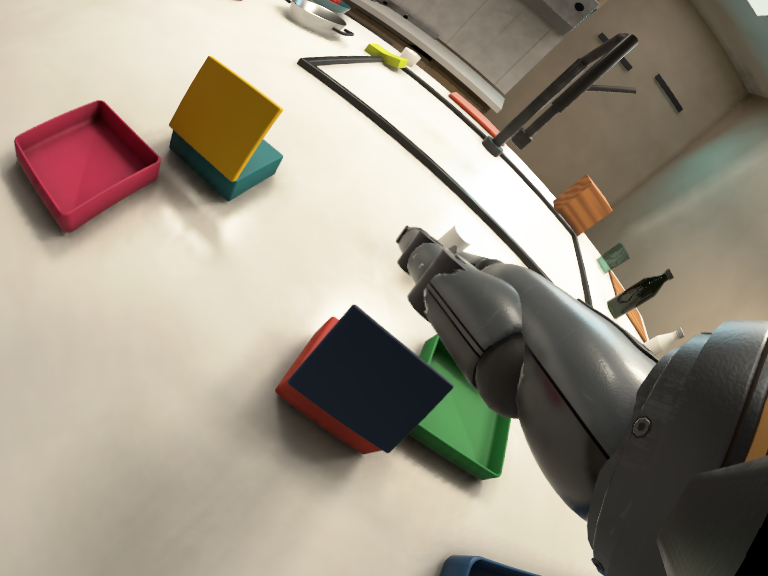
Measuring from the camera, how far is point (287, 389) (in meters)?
0.223

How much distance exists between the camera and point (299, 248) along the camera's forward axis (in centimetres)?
32.4

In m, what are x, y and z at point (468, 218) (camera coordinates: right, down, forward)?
(0.153, -0.126, 0.588)

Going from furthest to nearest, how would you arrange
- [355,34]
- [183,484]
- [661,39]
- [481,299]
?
[661,39]
[355,34]
[183,484]
[481,299]

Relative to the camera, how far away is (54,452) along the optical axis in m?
0.118

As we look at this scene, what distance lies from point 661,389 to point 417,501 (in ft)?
0.886

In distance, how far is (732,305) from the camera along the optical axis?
1193 millimetres

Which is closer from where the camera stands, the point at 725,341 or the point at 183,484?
the point at 725,341

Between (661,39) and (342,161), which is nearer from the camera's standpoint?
(342,161)

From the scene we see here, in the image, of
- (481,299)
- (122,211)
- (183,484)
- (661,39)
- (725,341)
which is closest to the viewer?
(725,341)

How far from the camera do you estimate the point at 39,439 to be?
4.51 inches

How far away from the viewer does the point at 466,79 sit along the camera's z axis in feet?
6.134

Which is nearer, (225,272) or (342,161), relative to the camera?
(225,272)

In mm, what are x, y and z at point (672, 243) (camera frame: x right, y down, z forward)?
(2232, -344, 1925)

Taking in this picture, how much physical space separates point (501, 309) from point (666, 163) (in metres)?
3.972

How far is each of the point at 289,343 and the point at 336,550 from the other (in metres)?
0.170

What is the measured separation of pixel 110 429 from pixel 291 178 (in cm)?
31.5

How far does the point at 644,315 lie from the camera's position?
1835mm

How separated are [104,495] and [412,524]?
0.236 meters

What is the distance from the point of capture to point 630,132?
2488 millimetres

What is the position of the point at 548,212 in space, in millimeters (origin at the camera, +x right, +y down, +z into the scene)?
(551, -253, 1021)

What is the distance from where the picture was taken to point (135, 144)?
243mm

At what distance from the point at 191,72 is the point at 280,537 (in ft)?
1.822
